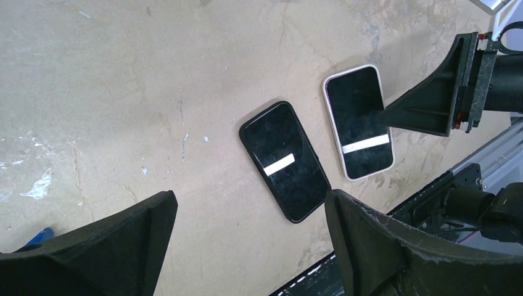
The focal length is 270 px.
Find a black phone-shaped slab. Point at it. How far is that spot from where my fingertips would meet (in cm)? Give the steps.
Where the fingertips would meet: at (251, 195), depth ≈ 14.8 cm
Black phone-shaped slab: at (285, 160), depth ≈ 32.7 cm
Ahead = object depth - fingertip depth = 32.7 - 14.8 = 17.9 cm
Right of the fingertips ≈ 3.3 cm
Down from the fingertips ≈ -1.3 cm
Distance = √(ahead² + right² + down²) = √(17.9² + 3.3² + (-1.3)²) = 18.2 cm
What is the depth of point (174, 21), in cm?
26.4
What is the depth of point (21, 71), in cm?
22.0
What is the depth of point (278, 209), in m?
0.345
